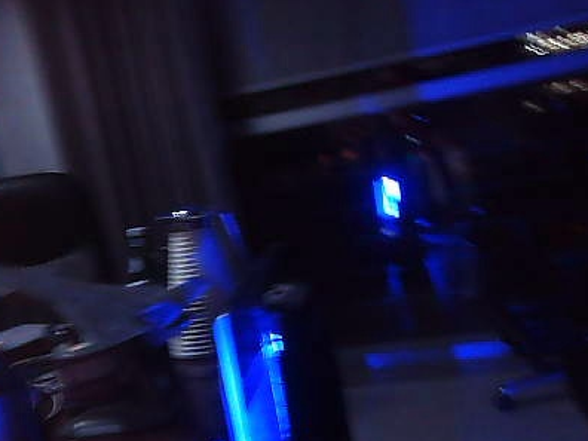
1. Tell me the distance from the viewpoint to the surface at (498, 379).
287.8cm
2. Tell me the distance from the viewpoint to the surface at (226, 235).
128.1cm
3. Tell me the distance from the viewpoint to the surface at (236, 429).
85.3cm
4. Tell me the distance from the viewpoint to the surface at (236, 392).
85.0cm
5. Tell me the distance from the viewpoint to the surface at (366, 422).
269.2cm
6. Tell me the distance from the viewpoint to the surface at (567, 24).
280.8cm
